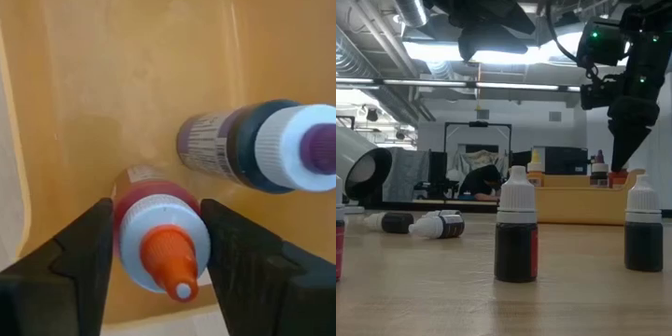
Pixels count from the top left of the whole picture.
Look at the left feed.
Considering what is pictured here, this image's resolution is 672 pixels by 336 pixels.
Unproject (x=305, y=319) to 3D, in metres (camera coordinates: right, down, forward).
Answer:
(0.023, 0.026, 0.058)

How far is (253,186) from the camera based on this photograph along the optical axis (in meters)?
0.120

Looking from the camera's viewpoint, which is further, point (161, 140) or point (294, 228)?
point (161, 140)

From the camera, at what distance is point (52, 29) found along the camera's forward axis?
168mm

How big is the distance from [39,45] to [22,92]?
0.044 meters

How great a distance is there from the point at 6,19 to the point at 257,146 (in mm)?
114

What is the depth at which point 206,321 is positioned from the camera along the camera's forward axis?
0.207m

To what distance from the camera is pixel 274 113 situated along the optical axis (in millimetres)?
115

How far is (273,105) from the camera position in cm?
11.8

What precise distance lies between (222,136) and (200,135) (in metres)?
0.024

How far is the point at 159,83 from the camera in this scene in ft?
0.607

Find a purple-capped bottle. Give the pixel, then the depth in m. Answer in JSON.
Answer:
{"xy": [270, 144], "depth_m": 0.105}

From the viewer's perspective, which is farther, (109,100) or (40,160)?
(109,100)

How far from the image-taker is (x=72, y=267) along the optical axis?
0.061 metres

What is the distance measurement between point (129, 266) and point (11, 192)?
4.55 inches

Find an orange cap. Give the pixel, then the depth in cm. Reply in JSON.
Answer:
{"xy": [159, 235], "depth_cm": 8.4}

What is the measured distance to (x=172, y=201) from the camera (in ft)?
0.305

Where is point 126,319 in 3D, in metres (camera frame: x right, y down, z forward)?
(-0.015, 0.054, 0.111)

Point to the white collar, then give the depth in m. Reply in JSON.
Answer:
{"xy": [134, 221], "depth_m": 0.089}

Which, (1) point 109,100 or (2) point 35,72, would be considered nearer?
(2) point 35,72
